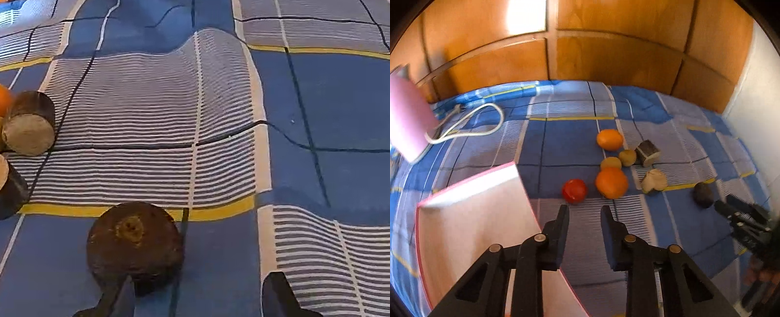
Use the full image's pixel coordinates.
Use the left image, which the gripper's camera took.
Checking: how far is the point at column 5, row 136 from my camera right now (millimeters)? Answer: 197 millimeters
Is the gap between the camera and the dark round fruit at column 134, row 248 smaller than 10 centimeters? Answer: No
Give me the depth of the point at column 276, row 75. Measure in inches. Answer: 9.5 inches
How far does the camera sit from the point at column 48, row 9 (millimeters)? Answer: 348 millimeters
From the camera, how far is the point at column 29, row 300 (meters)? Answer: 0.141 meters
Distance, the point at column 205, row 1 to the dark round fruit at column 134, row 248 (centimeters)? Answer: 26.2 centimeters
